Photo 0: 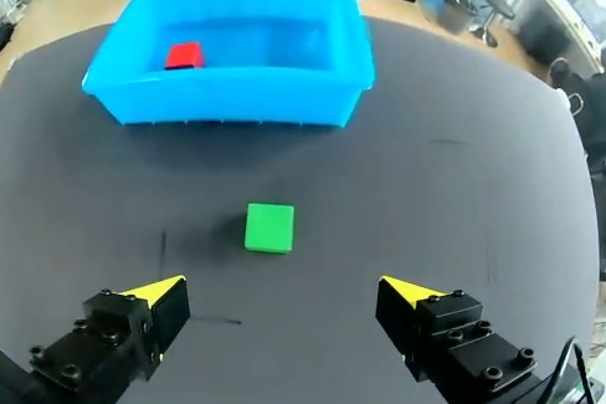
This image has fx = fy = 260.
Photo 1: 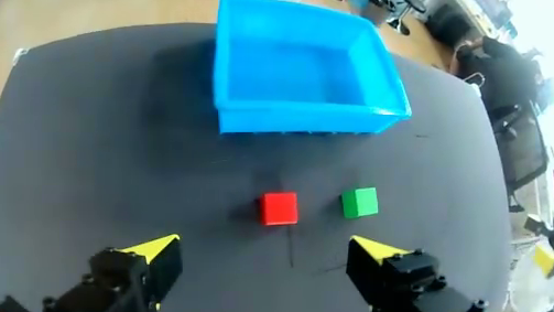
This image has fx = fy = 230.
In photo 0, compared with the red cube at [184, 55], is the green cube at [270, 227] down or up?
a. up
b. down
b
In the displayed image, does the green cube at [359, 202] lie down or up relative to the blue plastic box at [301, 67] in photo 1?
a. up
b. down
b
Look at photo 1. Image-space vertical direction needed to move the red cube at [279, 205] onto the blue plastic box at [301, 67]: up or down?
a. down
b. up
b
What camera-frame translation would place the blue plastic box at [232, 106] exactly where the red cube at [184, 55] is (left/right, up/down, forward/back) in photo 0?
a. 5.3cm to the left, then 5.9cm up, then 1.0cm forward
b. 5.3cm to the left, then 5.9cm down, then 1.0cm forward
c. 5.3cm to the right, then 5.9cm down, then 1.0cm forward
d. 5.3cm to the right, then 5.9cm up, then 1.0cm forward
a
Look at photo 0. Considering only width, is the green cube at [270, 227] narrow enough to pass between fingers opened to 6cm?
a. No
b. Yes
b
